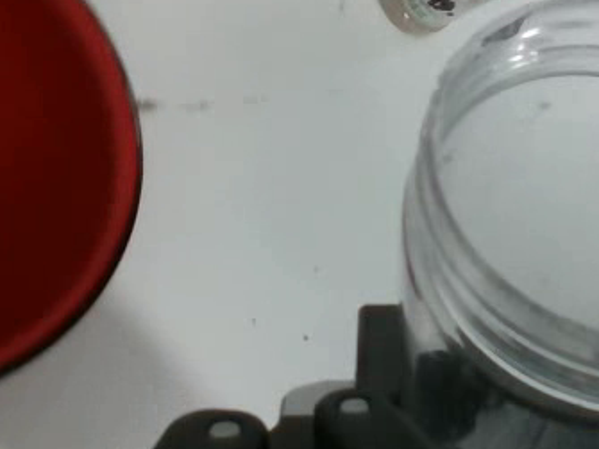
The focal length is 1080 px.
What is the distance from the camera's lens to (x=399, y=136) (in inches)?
18.71

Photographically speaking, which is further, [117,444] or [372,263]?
[372,263]

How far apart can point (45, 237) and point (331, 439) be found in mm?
226

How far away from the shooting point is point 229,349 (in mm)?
411

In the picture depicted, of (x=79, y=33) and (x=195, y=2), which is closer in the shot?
(x=79, y=33)

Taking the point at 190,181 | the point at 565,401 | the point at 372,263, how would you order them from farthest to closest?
the point at 372,263 > the point at 190,181 > the point at 565,401

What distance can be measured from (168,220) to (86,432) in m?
0.082

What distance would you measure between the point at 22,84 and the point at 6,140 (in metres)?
0.020

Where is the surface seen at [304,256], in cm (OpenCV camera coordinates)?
(0.2, 1.3, 43.7)

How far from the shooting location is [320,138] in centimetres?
45.2

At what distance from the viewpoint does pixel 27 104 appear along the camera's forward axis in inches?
14.11

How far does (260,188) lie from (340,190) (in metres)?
0.039

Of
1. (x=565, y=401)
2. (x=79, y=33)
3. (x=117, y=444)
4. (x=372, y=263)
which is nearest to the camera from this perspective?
(x=565, y=401)

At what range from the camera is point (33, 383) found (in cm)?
36.9

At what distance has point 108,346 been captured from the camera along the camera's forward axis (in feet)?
1.265

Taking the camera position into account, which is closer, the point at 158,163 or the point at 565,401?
the point at 565,401

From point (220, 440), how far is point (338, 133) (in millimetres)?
326

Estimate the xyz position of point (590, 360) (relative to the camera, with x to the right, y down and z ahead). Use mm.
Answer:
(40, 19, 147)

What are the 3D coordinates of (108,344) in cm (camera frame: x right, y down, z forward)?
(-6.7, 4.2, 38.6)

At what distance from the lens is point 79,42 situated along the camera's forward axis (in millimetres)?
341

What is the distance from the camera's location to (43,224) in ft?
1.148

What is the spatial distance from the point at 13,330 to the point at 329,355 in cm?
15.2

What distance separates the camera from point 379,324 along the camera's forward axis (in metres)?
0.179
